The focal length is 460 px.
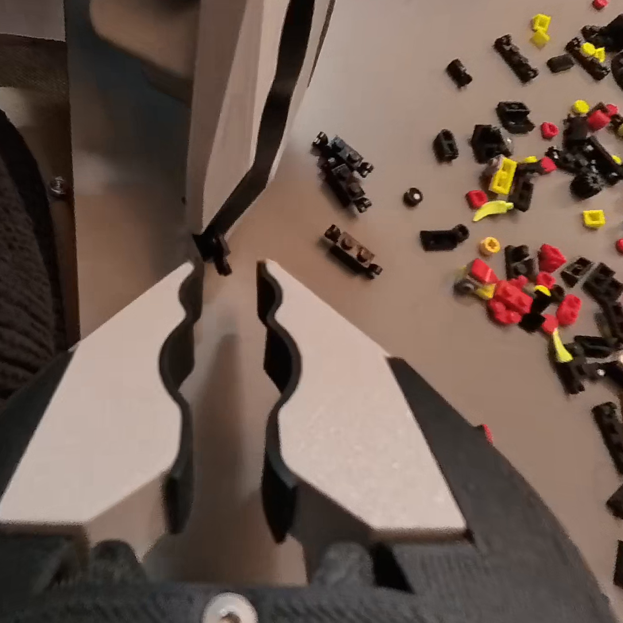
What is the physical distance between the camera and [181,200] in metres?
0.172

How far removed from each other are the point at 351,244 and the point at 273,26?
0.287 ft

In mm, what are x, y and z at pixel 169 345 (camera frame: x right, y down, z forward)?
(-31, 7, 94)

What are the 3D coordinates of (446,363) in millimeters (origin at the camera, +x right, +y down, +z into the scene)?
(52, 21, 201)

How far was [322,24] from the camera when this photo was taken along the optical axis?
16.7cm

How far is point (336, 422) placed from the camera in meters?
0.081

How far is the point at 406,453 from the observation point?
0.078m

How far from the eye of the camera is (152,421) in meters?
0.075

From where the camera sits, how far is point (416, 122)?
23.5 cm

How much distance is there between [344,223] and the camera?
0.201 m

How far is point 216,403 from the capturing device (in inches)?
6.17

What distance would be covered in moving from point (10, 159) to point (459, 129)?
0.206 meters

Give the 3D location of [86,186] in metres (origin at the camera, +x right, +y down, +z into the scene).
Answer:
(-0.084, -0.046, 0.158)

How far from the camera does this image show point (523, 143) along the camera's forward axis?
0.261 m
